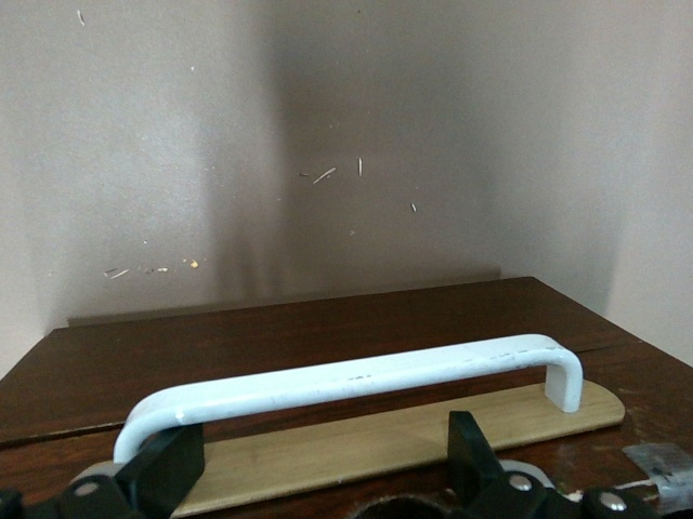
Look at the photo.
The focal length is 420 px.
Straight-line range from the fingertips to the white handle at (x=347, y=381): 3.7 centimeters.
